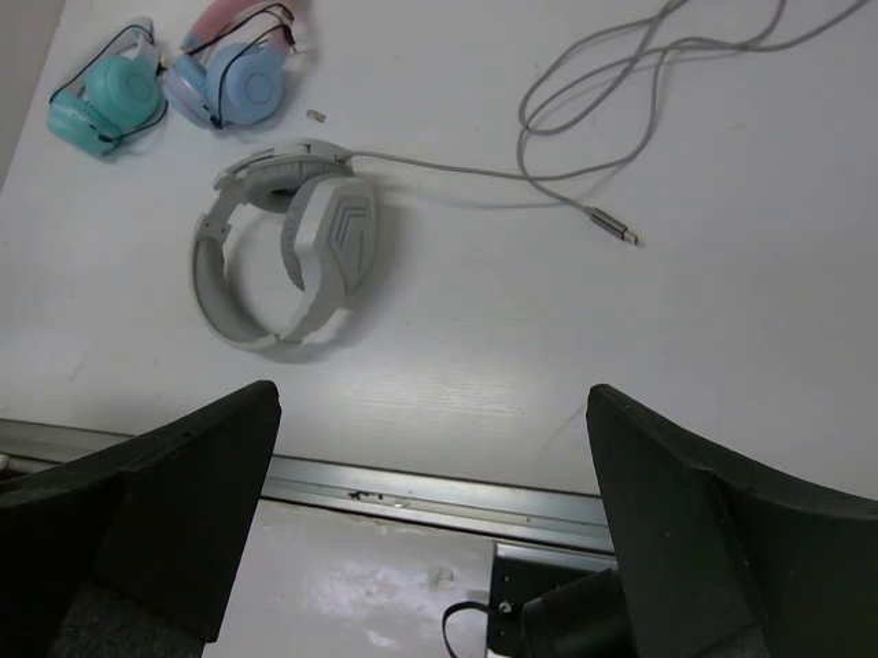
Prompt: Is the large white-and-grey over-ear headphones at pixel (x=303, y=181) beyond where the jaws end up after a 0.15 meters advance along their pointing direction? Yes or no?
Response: Yes

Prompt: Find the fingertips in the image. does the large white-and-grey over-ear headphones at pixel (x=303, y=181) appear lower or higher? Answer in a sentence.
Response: In the image, the large white-and-grey over-ear headphones at pixel (x=303, y=181) appears higher than the fingertips.

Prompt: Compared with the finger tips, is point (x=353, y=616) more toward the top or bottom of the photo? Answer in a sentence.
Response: Point (x=353, y=616) is nearer the bottom of the photo than the finger tips.

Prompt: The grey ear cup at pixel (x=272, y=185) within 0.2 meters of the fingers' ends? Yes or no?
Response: No

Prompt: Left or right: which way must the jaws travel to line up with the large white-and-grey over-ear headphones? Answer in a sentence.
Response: To bring the tool in line with the large white-and-grey over-ear headphones, nudge it left.

